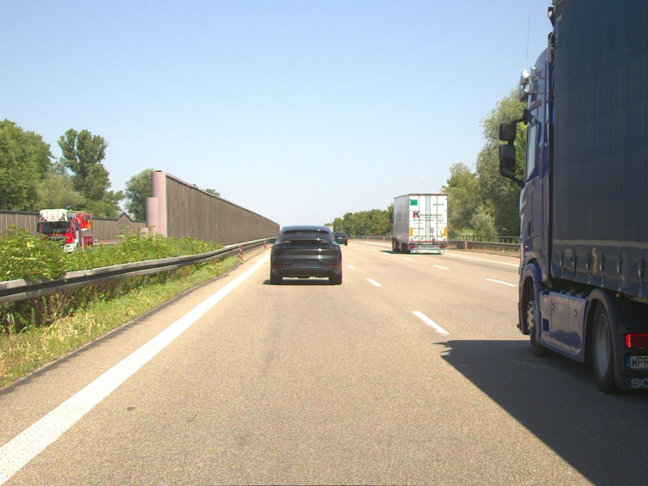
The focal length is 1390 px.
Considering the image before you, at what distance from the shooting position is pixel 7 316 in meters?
18.5

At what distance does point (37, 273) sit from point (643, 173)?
33.6 ft

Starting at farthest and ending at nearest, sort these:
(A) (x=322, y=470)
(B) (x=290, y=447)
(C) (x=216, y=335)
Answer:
(C) (x=216, y=335), (B) (x=290, y=447), (A) (x=322, y=470)

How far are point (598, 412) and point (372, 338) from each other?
8032mm

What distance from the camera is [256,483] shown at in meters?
8.33

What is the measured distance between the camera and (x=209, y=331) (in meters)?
20.7

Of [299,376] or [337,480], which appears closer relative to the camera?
[337,480]

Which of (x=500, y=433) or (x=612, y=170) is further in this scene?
(x=612, y=170)

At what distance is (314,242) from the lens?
118ft

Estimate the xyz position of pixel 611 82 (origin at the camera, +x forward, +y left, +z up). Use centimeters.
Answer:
(1281, -265, 147)

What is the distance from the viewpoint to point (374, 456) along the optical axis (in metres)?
9.37

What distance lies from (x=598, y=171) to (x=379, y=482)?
5.84 meters

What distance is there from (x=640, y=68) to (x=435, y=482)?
4.88 metres

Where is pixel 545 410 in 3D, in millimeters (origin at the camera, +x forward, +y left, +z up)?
(11770, -1870, -1408)

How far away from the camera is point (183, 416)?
11185mm

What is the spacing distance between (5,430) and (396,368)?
5.93 metres

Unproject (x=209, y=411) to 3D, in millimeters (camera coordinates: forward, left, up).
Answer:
(11600, 960, -1399)

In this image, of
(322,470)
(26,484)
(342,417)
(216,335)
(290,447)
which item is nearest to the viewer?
(26,484)

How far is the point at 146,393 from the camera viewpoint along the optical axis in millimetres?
12763

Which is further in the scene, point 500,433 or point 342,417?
point 342,417

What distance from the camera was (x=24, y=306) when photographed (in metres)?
17.4

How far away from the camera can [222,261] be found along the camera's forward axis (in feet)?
161

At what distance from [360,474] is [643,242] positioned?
4.15m
